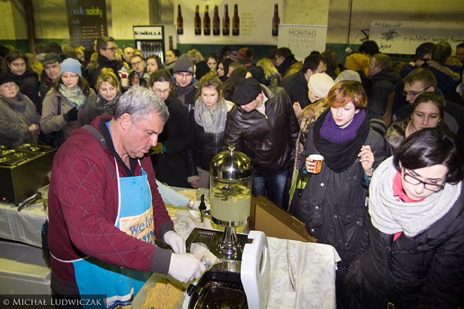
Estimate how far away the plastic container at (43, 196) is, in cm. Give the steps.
Endpoints: (48, 184), (46, 211)
Physical span ≈ 19.0 cm
Span in the image = sqrt((48 - 46)^2 + (211 - 184)^2) = 27 px
Focal length ≈ 330 px
Depth = focal length * physical span / span in the image = 330 * 19.0 / 27 = 232.2 cm
